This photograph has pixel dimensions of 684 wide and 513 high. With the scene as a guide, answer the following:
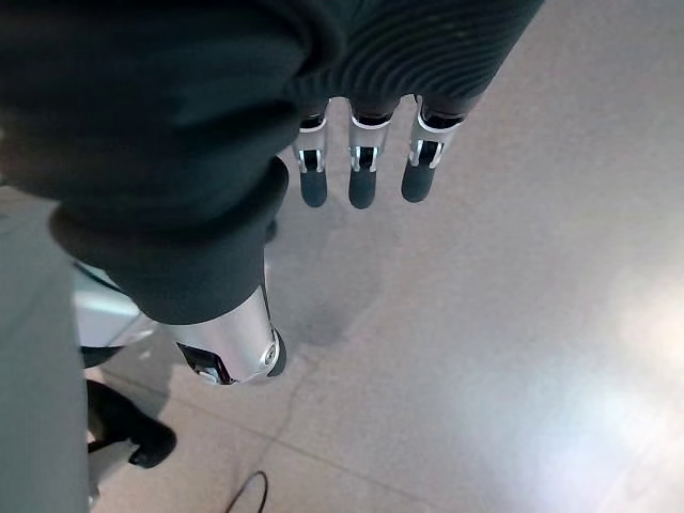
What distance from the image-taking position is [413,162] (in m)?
0.166

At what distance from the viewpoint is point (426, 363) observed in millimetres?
583

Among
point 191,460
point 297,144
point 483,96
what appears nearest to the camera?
point 297,144

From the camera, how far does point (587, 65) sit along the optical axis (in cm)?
51.7

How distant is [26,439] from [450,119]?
0.265 metres

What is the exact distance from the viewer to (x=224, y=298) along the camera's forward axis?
96mm

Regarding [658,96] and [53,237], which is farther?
[658,96]

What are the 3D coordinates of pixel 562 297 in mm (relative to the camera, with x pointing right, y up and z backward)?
(404, -42, -578)

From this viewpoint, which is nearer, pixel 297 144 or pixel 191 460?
pixel 297 144

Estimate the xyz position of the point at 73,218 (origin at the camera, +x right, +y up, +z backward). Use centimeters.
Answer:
(-5.0, 1.1, -6.6)

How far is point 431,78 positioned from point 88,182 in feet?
0.252

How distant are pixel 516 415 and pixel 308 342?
1.314 feet

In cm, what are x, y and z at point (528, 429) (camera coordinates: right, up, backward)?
(36.9, -28.5, -61.7)

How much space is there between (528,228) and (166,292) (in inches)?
23.78

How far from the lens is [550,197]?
54.8cm

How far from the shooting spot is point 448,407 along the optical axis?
599 millimetres

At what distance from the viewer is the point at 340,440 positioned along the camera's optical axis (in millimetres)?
599

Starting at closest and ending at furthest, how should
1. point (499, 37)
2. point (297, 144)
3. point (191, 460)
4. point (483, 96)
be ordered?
point (499, 37) → point (297, 144) → point (483, 96) → point (191, 460)

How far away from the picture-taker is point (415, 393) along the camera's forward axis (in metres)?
0.591

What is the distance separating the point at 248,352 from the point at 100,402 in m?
0.577

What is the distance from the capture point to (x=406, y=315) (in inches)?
22.34

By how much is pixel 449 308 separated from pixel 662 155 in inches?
16.77
